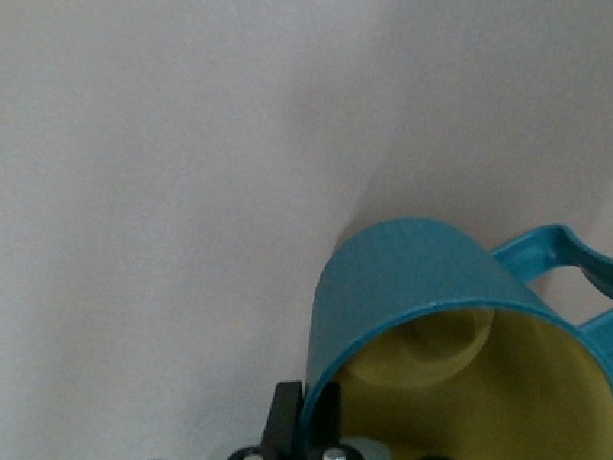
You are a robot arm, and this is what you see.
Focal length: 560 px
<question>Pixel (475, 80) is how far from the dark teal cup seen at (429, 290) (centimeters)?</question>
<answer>~11.0 centimeters.</answer>
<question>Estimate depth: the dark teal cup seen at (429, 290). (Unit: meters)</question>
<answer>~0.142 meters.</answer>
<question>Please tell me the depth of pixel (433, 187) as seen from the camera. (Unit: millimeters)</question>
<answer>~229 millimeters.</answer>
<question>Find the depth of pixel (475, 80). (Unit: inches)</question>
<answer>~8.5 inches.</answer>
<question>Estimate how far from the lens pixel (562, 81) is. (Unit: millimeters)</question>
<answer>~214 millimeters.</answer>
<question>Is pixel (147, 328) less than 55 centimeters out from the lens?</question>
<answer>Yes.</answer>
